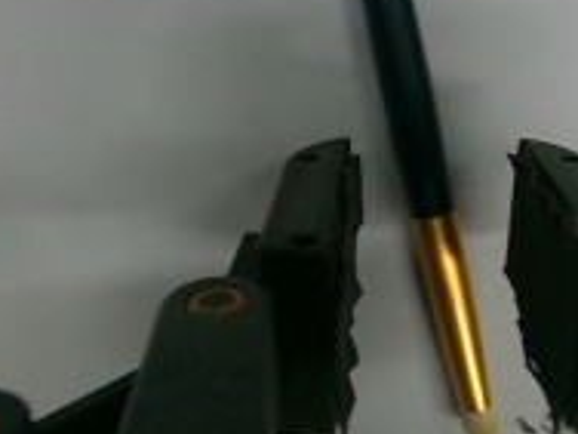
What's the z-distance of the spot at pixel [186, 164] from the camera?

10.9 centimetres

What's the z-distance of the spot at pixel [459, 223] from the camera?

11.4 centimetres

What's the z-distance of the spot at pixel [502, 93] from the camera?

10.9 centimetres

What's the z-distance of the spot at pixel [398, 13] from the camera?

10.1 centimetres

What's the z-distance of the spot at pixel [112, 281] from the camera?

11.3 centimetres

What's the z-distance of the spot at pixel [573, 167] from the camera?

8.4 centimetres

